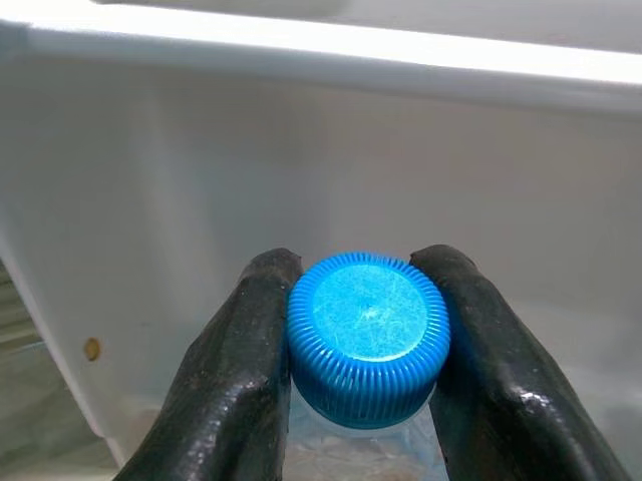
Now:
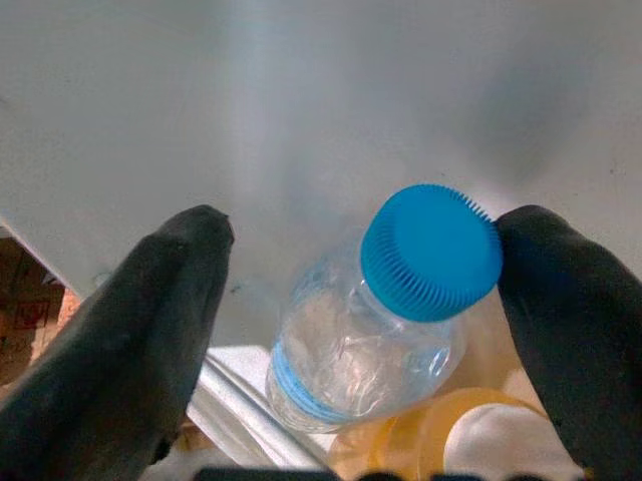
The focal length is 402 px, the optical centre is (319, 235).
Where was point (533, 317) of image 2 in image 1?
on the gripper
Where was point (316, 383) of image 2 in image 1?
out of view
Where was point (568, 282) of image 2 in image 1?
on the gripper
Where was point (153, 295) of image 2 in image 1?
on the gripper
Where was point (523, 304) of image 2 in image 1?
on the gripper
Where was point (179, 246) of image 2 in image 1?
on the gripper
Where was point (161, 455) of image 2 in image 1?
on the gripper
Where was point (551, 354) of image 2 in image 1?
on the gripper
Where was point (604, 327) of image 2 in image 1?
on the gripper
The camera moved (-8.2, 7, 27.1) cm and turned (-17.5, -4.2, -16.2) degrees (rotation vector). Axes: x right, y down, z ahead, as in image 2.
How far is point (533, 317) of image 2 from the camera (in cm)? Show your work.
In image 1: it moves with the camera, so can't triangulate
Depth ≈ 8.2 cm
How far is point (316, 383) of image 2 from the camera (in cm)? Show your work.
In image 1: out of view, so can't triangulate
Depth ≈ 12.1 cm
